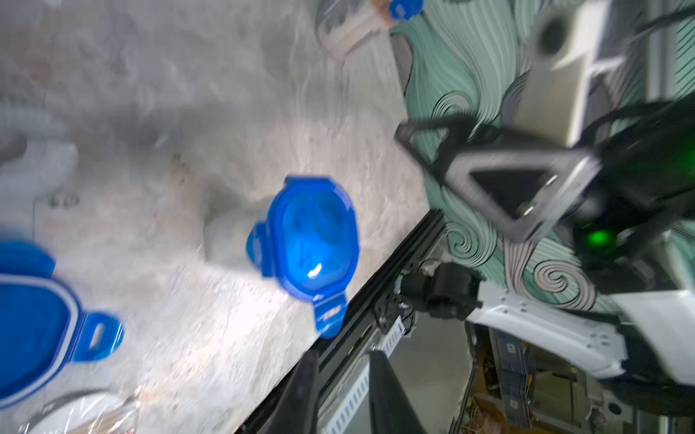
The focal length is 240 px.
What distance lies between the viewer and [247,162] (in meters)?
0.296

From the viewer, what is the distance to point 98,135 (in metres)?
0.203

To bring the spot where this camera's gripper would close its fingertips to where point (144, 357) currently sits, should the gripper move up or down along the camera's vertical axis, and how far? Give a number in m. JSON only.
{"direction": "down", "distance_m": 0.063}

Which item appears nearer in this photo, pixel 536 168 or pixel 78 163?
pixel 536 168

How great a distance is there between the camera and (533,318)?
0.368 metres

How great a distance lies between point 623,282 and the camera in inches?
8.12

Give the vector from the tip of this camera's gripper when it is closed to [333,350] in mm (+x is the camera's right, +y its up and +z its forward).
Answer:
(-14, -137, 281)

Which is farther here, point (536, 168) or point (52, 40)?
point (52, 40)

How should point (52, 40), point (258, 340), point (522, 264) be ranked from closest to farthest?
point (52, 40) → point (258, 340) → point (522, 264)

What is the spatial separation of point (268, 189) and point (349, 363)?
0.289 m

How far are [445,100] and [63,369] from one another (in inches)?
29.11

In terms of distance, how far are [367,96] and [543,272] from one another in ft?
2.007

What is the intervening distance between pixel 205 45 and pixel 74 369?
1.000 feet

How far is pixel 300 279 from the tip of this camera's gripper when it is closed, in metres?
0.073

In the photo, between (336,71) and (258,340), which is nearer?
(258,340)

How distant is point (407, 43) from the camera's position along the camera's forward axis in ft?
1.984

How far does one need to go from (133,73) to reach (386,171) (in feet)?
1.371

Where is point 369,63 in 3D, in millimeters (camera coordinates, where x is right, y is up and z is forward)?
(55, 303, 499)

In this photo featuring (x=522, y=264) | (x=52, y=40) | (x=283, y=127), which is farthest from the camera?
(x=522, y=264)

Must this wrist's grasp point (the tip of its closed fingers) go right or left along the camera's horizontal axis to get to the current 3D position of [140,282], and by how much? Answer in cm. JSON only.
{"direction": "left", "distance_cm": 18.0}

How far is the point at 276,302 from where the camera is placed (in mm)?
312

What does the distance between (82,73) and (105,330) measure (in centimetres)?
19.8

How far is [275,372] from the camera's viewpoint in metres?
0.306

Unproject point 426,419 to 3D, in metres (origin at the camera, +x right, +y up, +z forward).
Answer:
(0.197, -0.437, 0.573)

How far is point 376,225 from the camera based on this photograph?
486 mm

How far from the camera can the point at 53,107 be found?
0.186 metres

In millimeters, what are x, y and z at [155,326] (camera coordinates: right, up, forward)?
(-171, -89, 222)
